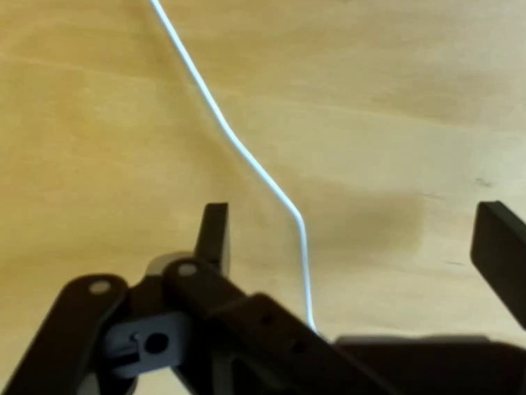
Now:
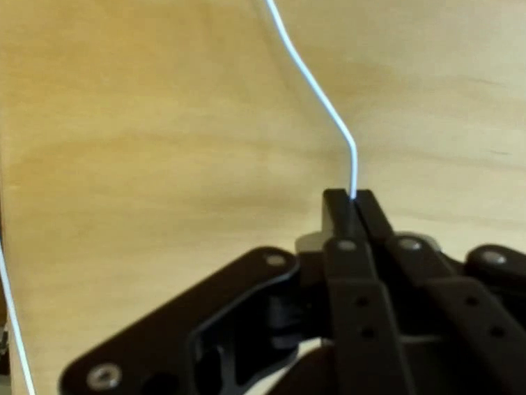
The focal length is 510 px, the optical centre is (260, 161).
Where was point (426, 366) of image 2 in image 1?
on the gripper
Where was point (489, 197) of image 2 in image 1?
[448, 306]
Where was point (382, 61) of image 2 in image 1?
[336, 177]
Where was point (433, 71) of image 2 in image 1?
[385, 187]
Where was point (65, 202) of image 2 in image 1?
[29, 310]
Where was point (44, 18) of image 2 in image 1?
[13, 139]
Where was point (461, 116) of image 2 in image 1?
[415, 228]
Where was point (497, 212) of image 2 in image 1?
[457, 321]
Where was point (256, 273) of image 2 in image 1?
on the gripper
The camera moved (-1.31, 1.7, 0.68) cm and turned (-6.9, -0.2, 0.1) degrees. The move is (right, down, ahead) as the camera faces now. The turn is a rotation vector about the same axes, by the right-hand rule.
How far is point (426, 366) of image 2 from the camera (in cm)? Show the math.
In image 1: it moves with the camera, so can't triangulate
Depth ≈ 8.9 cm
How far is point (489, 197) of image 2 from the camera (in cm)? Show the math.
In image 1: (448, 306)
Lens distortion: small
Corrected for the turn = (448, 306) rotated by (6.9, 0.2, -0.1) degrees = (445, 241)
Parallax in x = 445 - 489 = -44 px
Pixels from centre = 445 - 260 = 185 px
Depth = (focal length × move right - pixels from centre × move ahead) / parallax = (510 × (-1.31) - 185 × 0.68) / (-44) = (-668.1 - 125.8) / (-44) = -793.9 / (-44) = 18.0 cm
